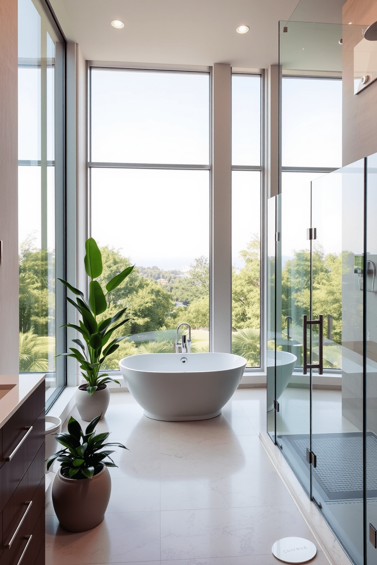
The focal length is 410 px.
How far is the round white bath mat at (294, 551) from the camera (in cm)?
190.7
